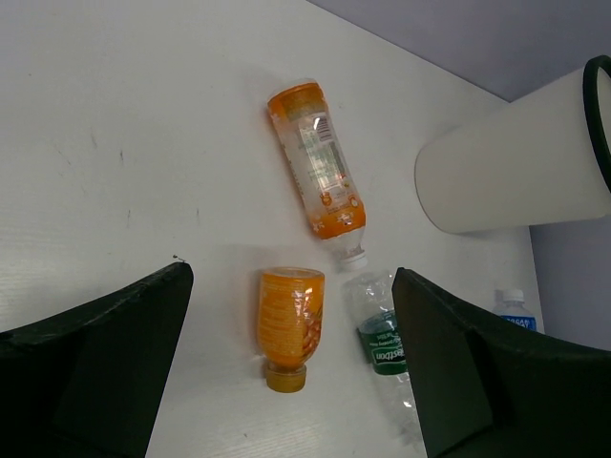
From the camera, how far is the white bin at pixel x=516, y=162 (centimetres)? 45.7
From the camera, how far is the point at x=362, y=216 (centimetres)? 41.9
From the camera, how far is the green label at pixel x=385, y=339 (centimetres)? 42.6
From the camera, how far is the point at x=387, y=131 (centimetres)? 56.8
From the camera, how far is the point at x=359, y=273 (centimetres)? 48.6
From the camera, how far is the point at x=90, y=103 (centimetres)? 32.9
